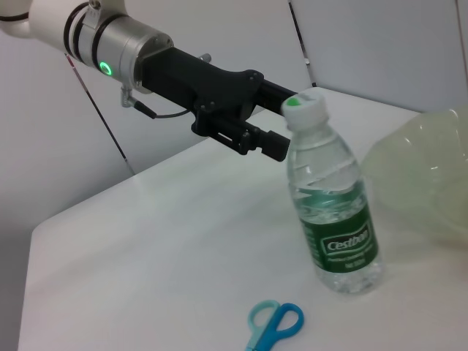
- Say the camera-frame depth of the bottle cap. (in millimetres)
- 320 millimetres
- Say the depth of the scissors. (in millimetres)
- 380 millimetres
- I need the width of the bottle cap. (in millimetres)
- 31 millimetres
